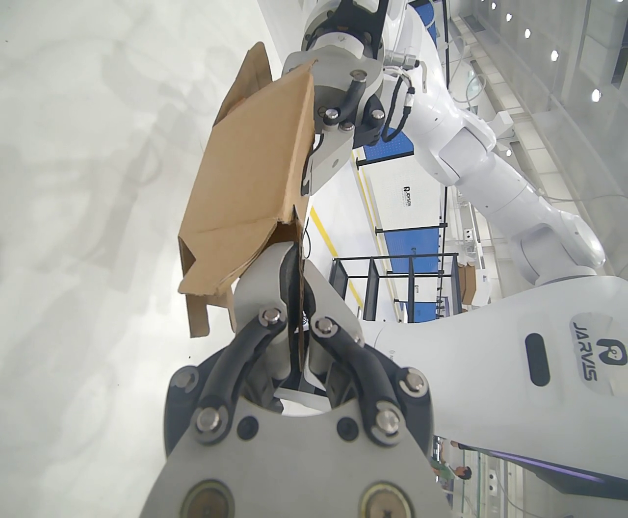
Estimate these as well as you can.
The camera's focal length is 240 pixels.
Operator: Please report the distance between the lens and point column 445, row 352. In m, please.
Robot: 0.399 m
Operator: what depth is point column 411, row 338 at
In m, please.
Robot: 0.466 m
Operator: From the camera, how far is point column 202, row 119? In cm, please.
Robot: 30.6 cm
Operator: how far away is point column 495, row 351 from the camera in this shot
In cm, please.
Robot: 33.7 cm
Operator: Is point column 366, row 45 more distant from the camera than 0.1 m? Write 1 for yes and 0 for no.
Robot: 1
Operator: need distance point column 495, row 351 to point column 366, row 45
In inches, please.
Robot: 16.6 in
